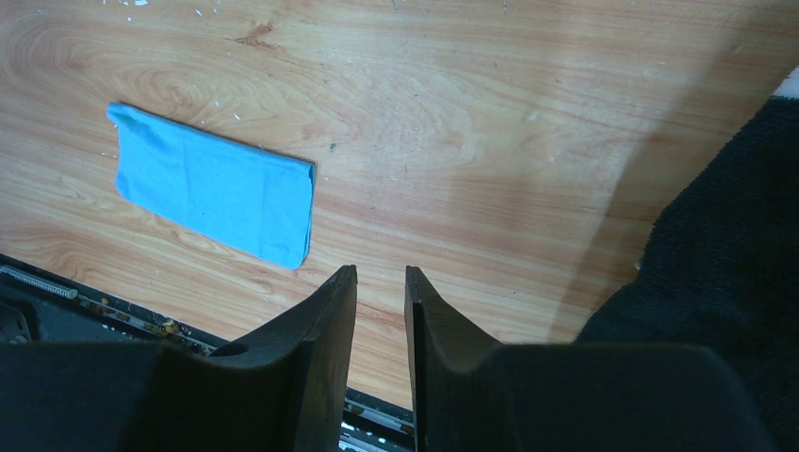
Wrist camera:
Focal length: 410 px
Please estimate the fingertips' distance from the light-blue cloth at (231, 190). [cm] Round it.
13 cm
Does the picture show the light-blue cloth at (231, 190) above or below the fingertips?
above
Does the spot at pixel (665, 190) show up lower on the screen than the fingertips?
no
